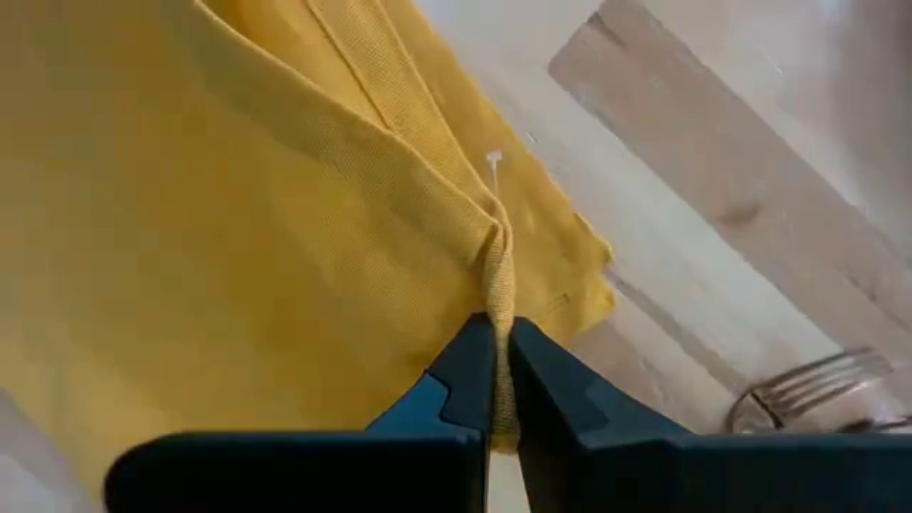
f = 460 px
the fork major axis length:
6.9 cm
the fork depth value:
19.2 cm
